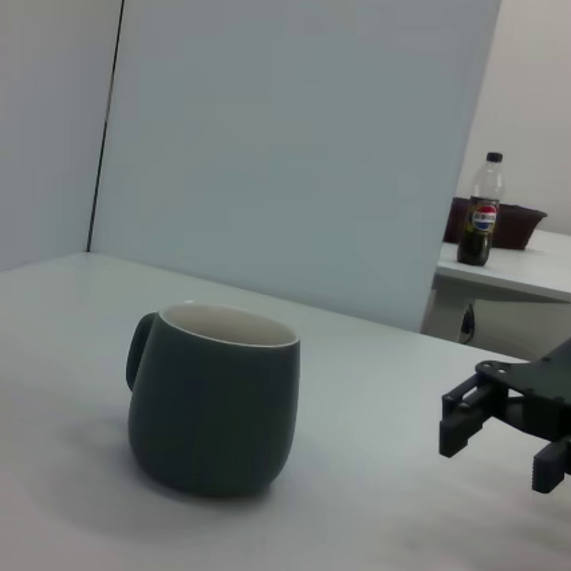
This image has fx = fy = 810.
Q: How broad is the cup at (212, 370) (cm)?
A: 9.1
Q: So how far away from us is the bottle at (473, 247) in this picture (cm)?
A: 168.5
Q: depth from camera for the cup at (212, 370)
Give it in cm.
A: 42.3
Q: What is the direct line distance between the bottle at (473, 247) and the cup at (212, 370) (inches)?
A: 55.1
